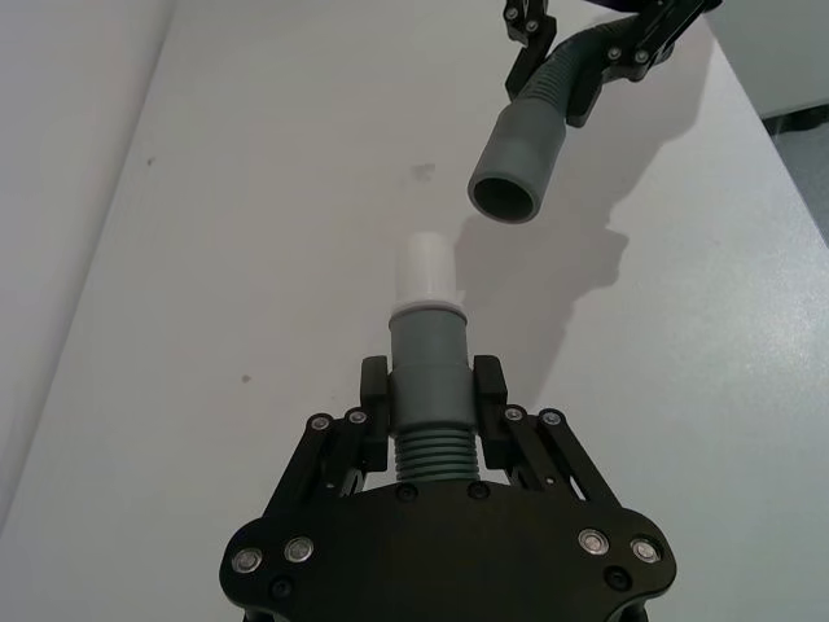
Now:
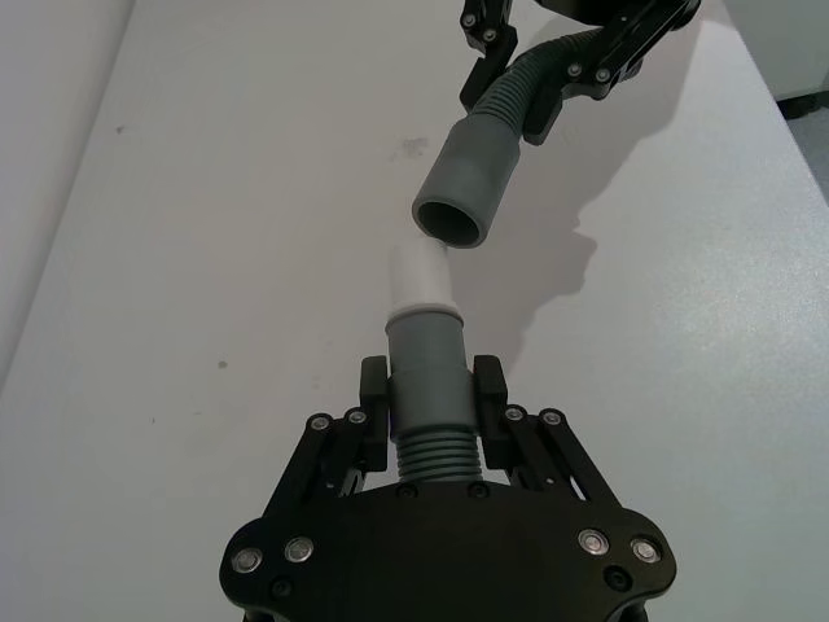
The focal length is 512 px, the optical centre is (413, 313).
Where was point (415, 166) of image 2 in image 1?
[426, 190]
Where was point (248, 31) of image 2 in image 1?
[267, 66]
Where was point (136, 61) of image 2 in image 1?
[165, 96]
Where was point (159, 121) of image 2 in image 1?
[188, 151]
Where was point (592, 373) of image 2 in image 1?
[593, 379]
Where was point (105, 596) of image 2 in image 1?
[149, 587]
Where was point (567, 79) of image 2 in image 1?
moved
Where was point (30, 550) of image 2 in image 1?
[80, 546]
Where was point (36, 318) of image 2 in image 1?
[79, 336]
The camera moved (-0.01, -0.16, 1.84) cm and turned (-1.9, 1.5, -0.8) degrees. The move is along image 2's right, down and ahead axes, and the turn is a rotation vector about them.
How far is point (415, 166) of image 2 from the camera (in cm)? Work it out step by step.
Same point in image 1: (426, 190)
Lens distortion: small
Without the rotation = (426, 190) rotated by (1.9, -1.5, 0.8) degrees = (414, 172)
Disparity in y = 172 - 166 = 6 px, too small to triangulate
Depth ≈ 28.5 cm
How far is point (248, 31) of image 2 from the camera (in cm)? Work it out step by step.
Same point in image 1: (267, 66)
Lens distortion: small
Without the rotation = (267, 66) rotated by (1.9, -1.5, 0.8) degrees = (253, 40)
Disparity in y = 40 - 31 = 9 px, too small to triangulate
Depth ≈ 40.7 cm
